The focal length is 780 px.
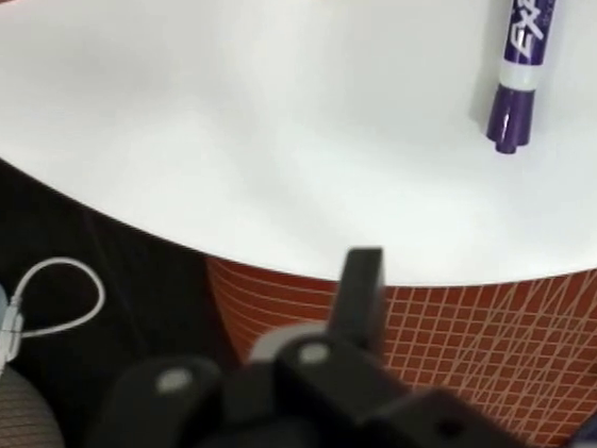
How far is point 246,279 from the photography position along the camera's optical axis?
28.07 inches

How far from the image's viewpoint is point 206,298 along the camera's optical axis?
1.284 m

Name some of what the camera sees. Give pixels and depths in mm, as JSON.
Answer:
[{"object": "round white table", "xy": [270, 154], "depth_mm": 344}]

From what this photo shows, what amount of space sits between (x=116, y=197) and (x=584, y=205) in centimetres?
20.6

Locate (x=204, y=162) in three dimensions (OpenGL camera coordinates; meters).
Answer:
(-0.039, 0.027, -0.350)

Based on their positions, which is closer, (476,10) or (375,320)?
(375,320)

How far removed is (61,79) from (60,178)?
4.4cm

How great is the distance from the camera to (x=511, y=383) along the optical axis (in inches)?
26.85

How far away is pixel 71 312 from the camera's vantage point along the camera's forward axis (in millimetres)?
1333

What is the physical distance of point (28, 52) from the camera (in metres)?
0.340

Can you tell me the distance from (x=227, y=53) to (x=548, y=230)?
0.158 meters

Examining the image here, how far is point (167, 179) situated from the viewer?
356 millimetres

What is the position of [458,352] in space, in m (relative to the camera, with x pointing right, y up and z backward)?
(0.139, -0.113, -0.674)

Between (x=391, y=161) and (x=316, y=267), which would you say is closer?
(x=391, y=161)

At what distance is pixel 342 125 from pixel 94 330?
3.555 feet

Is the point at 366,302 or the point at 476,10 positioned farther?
the point at 476,10

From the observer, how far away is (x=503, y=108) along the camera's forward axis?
0.305m

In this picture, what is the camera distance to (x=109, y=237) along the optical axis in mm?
1259
